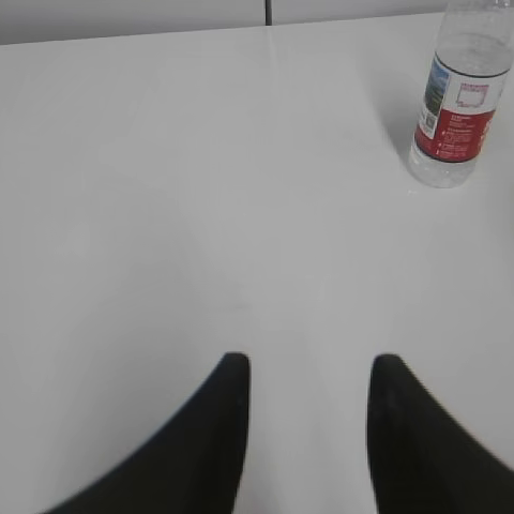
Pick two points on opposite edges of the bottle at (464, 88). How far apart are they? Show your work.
Actual size ~ 5.6 cm
Endpoints: (428, 80), (498, 97)
Size in the image = sqrt((498 - 428)**2 + (97 - 80)**2) = 72 px
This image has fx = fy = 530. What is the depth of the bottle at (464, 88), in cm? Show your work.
Distance = focal length * actual size / size in the image = 530 * 5.6 / 72 = 41.2 cm
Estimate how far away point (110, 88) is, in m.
0.589
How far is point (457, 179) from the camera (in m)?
0.481
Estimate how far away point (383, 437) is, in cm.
10.3
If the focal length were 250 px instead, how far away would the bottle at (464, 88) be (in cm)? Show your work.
Distance = focal length * actual size / size in the image = 250 * 5.6 / 72 = 19.4 cm
